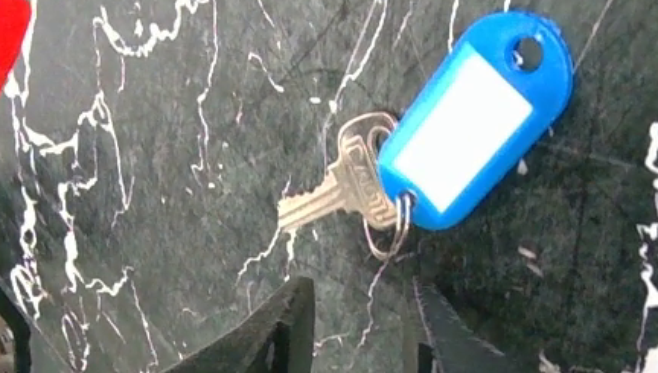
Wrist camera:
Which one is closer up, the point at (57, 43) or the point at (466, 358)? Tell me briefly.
The point at (466, 358), I think.

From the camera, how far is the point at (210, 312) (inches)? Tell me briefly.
Depth: 8.7 inches.

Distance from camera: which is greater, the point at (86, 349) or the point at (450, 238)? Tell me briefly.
Probably the point at (86, 349).

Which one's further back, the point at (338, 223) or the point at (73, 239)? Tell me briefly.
The point at (73, 239) is the farther one.

